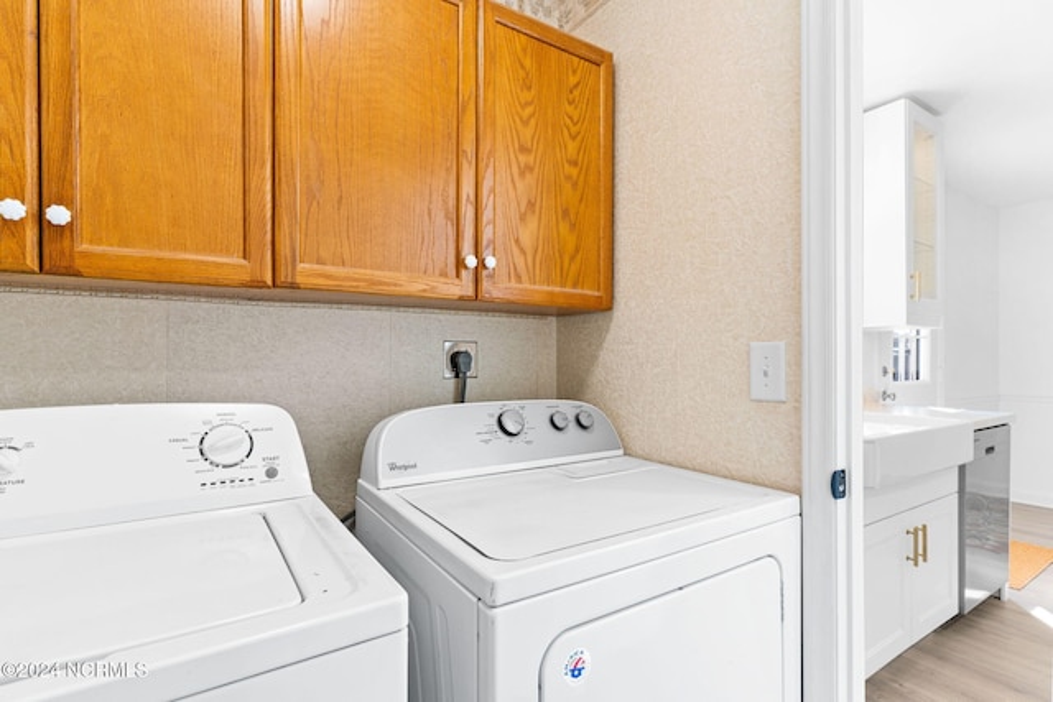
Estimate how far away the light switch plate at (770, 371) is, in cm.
119.5
